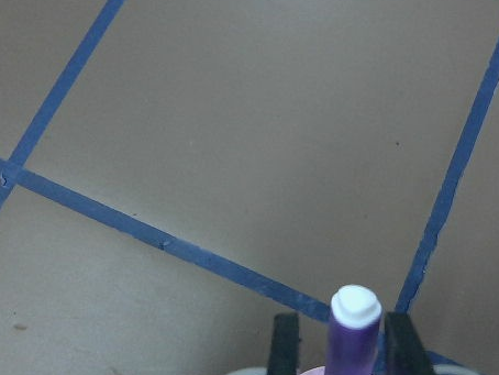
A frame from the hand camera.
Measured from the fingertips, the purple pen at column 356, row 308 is 1.7 cm away.
